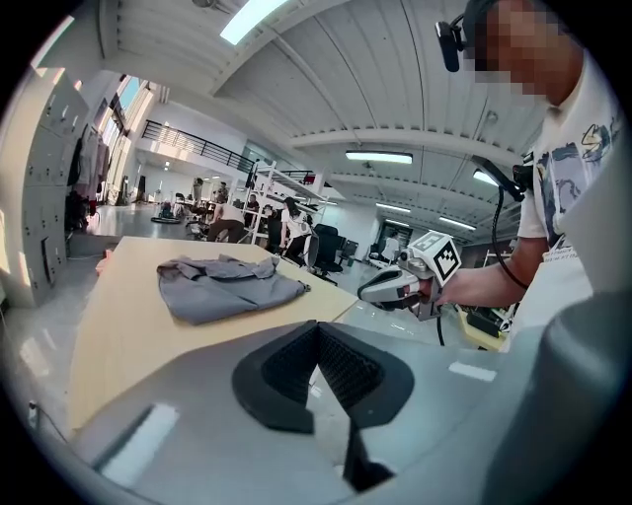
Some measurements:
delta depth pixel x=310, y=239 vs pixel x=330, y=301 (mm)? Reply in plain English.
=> It's 1354 mm deeper.
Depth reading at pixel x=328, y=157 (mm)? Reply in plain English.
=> It's 3396 mm away.
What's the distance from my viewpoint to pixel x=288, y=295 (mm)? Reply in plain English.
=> Close to 543 mm.
